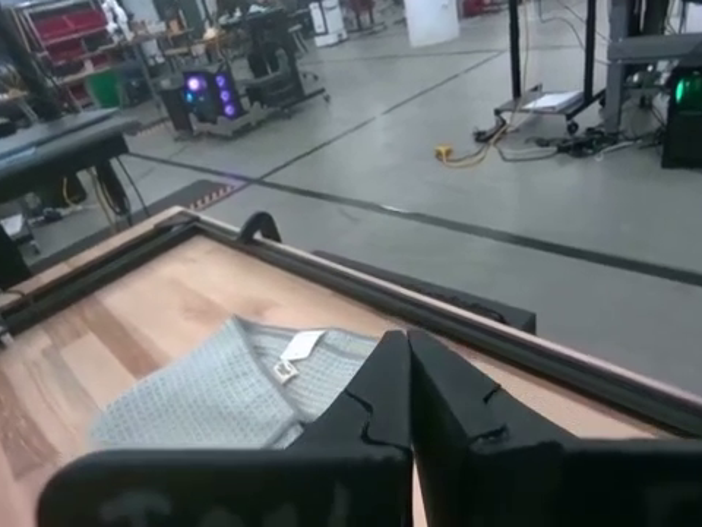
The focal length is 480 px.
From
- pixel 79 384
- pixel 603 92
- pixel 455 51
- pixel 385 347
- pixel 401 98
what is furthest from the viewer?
pixel 455 51

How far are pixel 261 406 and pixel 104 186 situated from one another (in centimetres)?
127.5

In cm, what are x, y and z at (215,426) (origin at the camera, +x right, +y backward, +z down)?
(-12.1, -42.4, 14.6)

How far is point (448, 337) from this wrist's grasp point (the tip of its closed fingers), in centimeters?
37.4

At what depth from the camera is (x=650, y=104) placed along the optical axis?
110.40 inches

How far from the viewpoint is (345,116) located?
14.806 ft

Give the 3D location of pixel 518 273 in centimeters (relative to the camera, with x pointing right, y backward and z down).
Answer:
(69.2, -195.3, 4.0)

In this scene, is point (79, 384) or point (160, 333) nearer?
point (79, 384)

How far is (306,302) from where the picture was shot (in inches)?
22.65

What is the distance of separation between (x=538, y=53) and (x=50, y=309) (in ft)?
15.785

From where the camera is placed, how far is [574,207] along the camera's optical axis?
7.483 ft

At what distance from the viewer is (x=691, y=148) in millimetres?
2293

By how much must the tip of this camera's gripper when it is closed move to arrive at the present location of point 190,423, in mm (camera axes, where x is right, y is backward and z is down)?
(-158, -323, 127)

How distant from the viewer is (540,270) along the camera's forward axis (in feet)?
6.341

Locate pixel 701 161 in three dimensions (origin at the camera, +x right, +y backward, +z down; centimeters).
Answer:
(171.0, -228.2, -49.6)

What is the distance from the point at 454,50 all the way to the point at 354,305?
5.706 metres

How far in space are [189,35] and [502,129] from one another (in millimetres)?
3622

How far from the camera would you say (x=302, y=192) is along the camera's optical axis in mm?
3221

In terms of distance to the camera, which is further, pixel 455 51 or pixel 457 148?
pixel 455 51

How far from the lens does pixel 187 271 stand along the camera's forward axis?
712 mm

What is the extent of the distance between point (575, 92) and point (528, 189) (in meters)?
1.145

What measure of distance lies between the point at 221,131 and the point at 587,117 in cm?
336.9

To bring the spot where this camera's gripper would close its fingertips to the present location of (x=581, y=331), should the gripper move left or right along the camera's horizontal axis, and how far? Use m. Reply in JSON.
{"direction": "right", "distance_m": 0.768}

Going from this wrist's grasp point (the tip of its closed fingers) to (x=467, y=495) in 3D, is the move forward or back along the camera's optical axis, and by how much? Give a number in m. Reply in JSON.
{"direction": "back", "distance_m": 0.046}

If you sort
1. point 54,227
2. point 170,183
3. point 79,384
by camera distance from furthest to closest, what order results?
1. point 170,183
2. point 54,227
3. point 79,384

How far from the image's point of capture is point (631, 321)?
62.04 inches

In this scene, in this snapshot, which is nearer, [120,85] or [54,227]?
[54,227]
